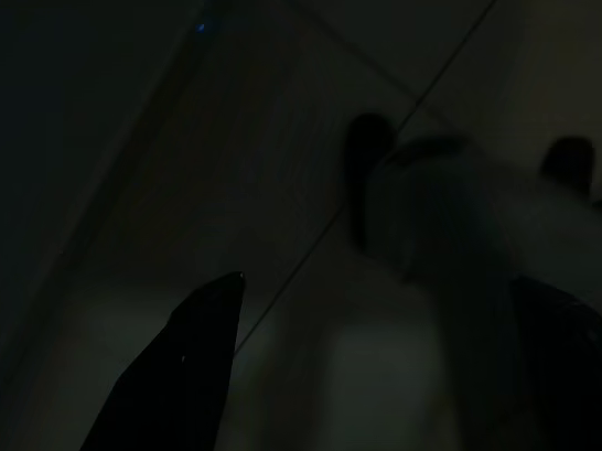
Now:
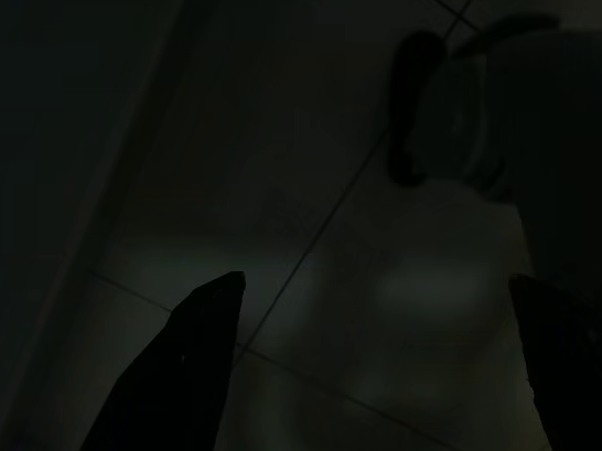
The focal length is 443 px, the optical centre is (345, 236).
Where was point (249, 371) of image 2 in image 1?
hidden
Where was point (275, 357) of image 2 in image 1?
[229, 413]
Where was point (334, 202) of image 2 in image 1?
[295, 264]
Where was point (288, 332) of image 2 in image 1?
[244, 388]
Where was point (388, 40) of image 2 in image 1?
[351, 120]
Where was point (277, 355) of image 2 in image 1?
[231, 410]
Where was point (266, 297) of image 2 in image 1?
hidden
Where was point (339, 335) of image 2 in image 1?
[294, 393]
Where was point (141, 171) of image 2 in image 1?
[109, 226]
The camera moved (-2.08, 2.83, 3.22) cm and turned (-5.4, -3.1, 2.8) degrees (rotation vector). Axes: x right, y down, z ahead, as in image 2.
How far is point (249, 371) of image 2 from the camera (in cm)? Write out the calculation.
Same point in image 1: hidden, so can't triangulate
Depth ≈ 67.0 cm
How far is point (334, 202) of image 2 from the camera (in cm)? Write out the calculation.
Same point in image 1: (295, 264)
Lens distortion: small
Corrected for the turn = (295, 264) rotated by (5.4, 3.1, -2.8) degrees = (320, 224)
Disparity in y = 224 - 202 = 22 px
Pixels from centre = 224 - 236 = -12 px
Depth = (focal length * move down - pixels from centre * move ahead) / disparity = (443 * 2.83 - (-12) * 3.22) / 22 = (1253.69 - (-38.64)) / 22 = 1292.33 / 22 = 58.7 cm
